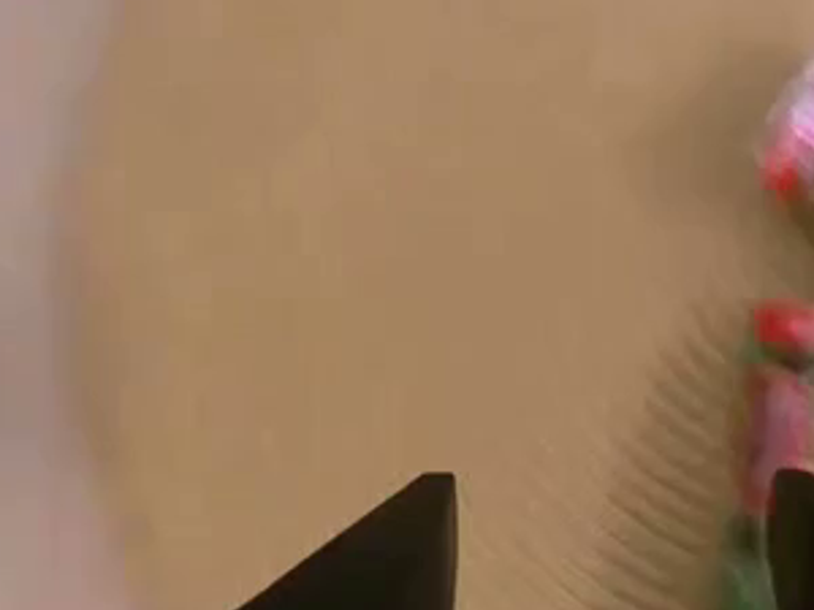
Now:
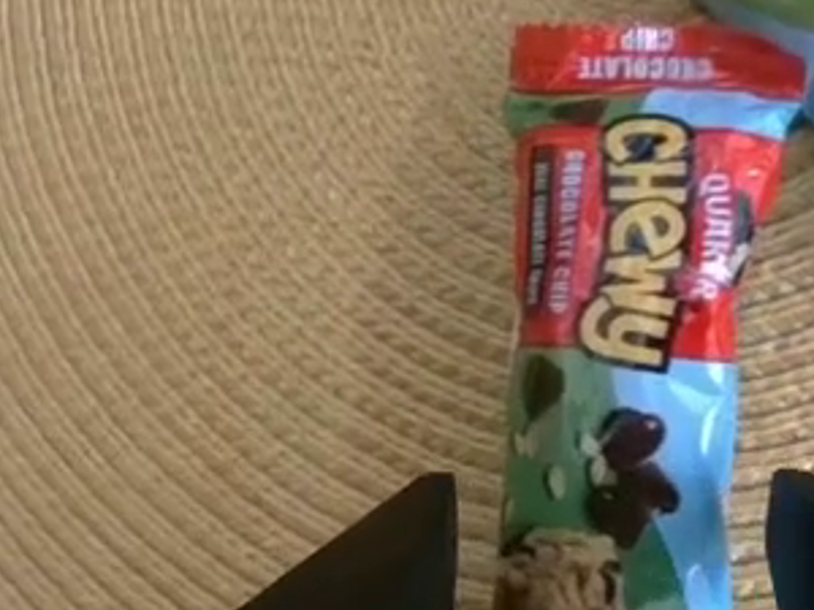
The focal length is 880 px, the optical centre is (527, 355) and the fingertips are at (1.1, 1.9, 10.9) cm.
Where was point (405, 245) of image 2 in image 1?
[651, 424]
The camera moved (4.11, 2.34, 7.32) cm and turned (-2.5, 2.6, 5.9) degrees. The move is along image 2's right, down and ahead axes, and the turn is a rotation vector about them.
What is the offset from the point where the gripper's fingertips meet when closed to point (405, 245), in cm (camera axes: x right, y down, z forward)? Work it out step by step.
In image 1: (651, 424)
Lens distortion: small
Without the rotation = (651, 424) rotated by (2.5, -2.6, -5.9) degrees = (615, 374)
Disparity in x = 615 - 405 = 210 px
Pixels from centre = 615 - 527 = 88 px
Depth = (focal length · move right - pixels from centre · move ahead) / disparity = (880 · 4.11 - 88 · 7.32) / 210 = (3616.8 - 644.16) / 210 = 2972.64 / 210 = 14.2 cm
Right of the camera = (x - centre x) · depth / focal length = (405 - 527) · 14.2 / 880 = -2.0 cm
Down from the camera = (y - centre y) · depth / focal length = (245 - 355) · 14.2 / 880 = -1.8 cm
Offset = (right, down, depth) - fingertips = (-2.0, -1.8, 14.2) - (1.1, 1.9, 10.9) = (-3.1, -3.7, 3.3) cm
Would closing now pinch that exact spot? no
